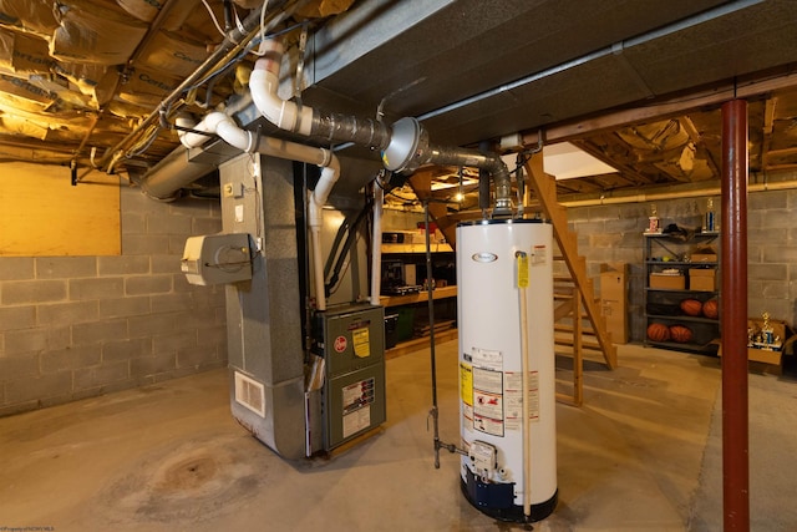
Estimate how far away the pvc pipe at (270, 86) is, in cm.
138.6
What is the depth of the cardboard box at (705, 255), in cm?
446.5
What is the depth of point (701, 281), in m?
4.441
